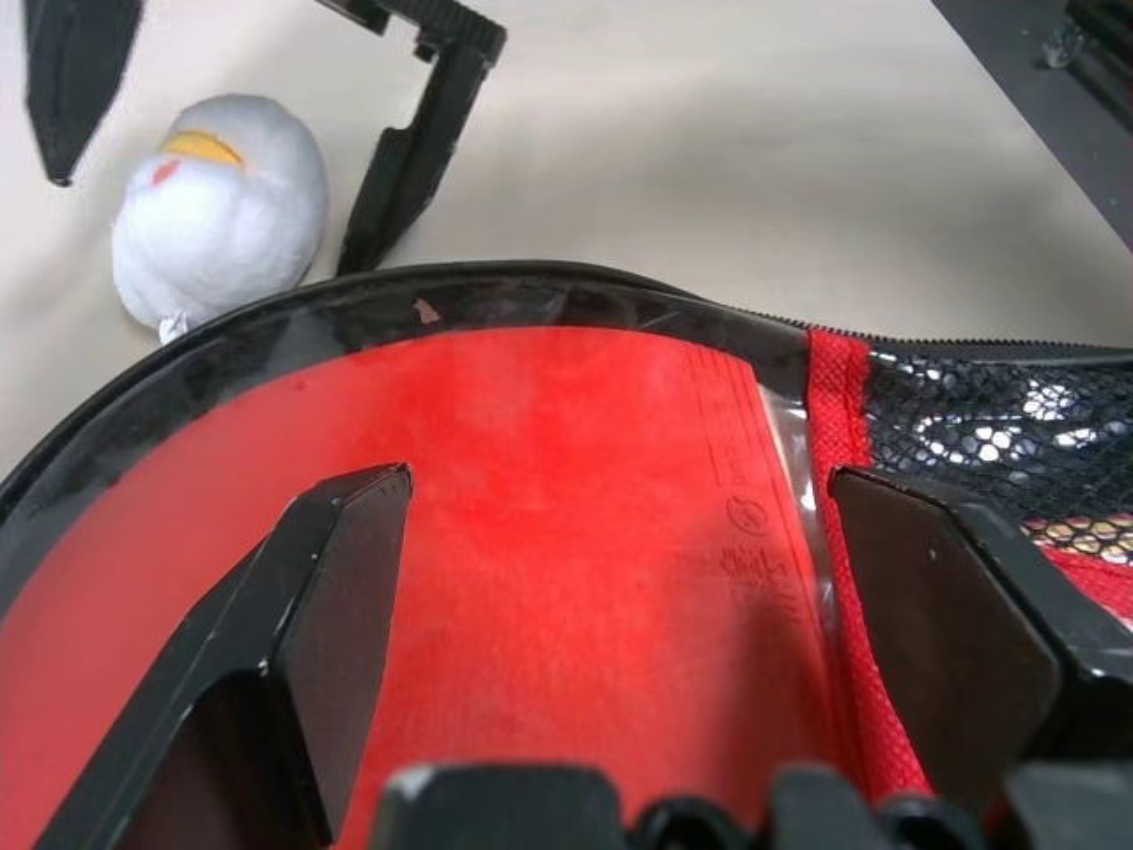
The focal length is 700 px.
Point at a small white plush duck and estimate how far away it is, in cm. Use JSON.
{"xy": [222, 220], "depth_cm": 16.5}
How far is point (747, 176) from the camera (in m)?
0.213
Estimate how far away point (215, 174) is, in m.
0.165
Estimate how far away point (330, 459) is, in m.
0.145
